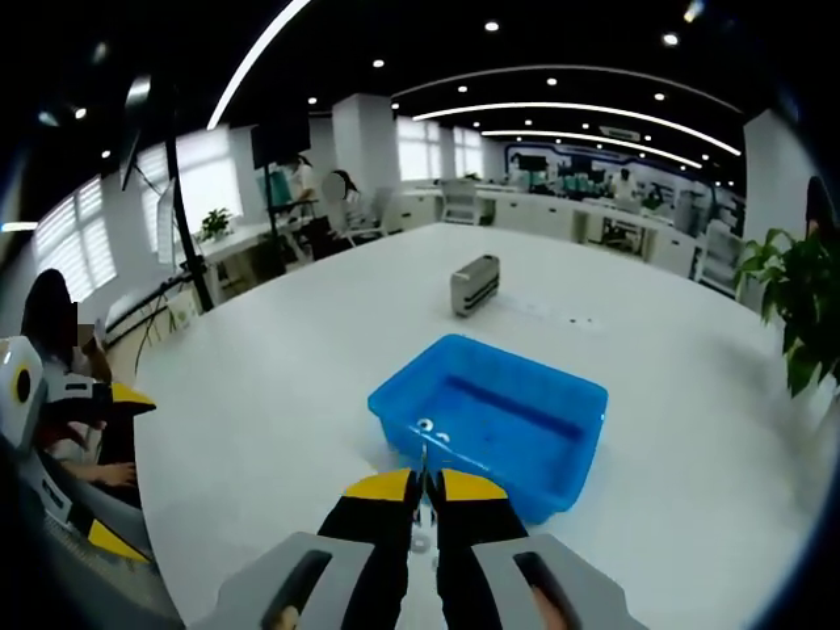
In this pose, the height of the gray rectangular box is 7 cm.
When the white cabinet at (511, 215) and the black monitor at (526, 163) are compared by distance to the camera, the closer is the white cabinet.
